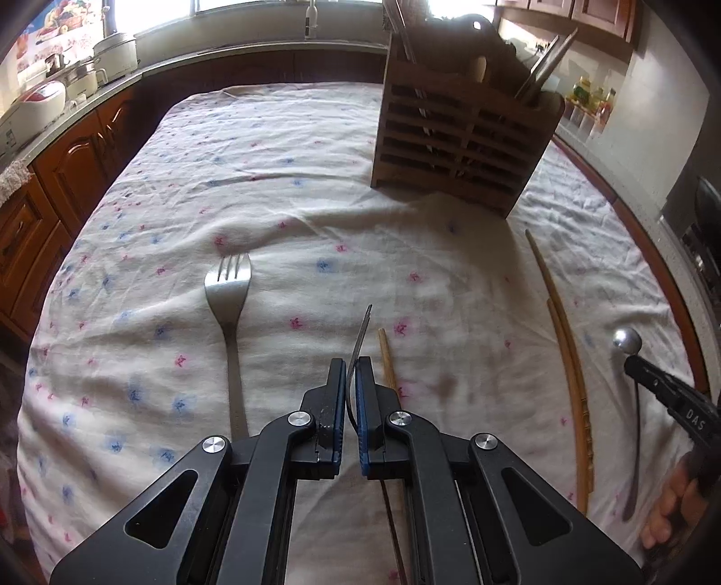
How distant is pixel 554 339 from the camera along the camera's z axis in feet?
0.53

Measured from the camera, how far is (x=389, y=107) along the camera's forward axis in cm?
17.1

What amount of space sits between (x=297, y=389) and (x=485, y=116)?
0.742 ft

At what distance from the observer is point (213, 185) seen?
0.21 meters

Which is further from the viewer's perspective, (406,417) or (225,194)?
(225,194)

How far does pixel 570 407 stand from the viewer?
0.432 feet

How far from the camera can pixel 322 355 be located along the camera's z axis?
0.466ft

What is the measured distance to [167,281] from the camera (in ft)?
0.51

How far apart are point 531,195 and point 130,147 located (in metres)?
1.35

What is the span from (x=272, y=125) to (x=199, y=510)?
370mm

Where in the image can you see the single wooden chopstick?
(387, 360)

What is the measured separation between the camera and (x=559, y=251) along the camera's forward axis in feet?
0.72

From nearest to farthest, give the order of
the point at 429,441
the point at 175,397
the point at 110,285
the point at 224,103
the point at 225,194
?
the point at 429,441 < the point at 175,397 < the point at 110,285 < the point at 225,194 < the point at 224,103

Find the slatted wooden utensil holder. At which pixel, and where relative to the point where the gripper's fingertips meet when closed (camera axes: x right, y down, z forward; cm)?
(459,139), offset (9.0, -15.9, 5.3)

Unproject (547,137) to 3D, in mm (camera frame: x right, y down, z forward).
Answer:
(166, -131, 157)

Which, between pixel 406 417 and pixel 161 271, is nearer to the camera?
pixel 406 417

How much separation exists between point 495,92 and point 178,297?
26.1cm

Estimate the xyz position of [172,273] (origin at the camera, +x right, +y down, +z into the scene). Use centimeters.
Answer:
(-11.7, -1.5, 16.0)

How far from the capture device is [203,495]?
4.6 centimetres
